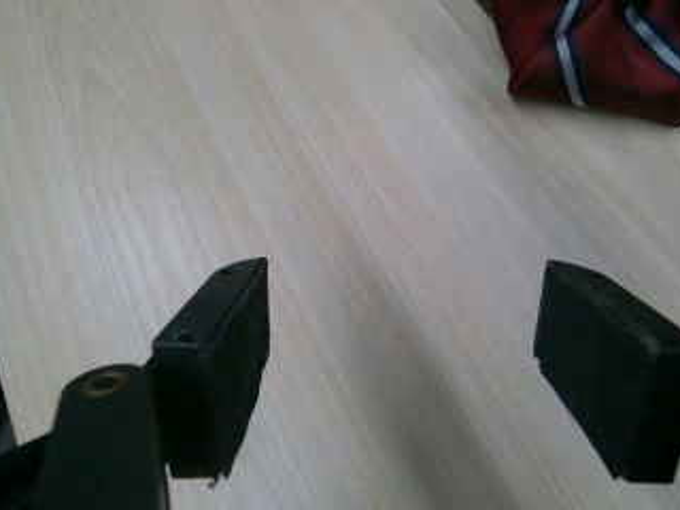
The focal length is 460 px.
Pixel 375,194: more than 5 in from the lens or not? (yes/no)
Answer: Yes.
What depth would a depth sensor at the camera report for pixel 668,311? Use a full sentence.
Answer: Along the camera's viewing axis, pixel 668,311 is 5.9 in out.
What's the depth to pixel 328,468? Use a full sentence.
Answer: The camera sees pixel 328,468 at a depth of 5.8 in.
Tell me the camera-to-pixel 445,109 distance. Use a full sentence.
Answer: From the viewpoint of this photo, pixel 445,109 is 7.0 in away.
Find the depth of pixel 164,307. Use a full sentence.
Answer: Pixel 164,307 has a depth from the camera of 6.7 in.
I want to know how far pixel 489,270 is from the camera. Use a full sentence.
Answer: In camera coordinates, pixel 489,270 has a depth of 6.3 in.
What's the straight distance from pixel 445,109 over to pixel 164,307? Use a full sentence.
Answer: The estimated distance from pixel 164,307 to pixel 445,109 is 5.1 in.
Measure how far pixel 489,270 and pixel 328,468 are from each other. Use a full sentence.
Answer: The 3D distance between pixel 489,270 and pixel 328,468 comes to 3.3 in.
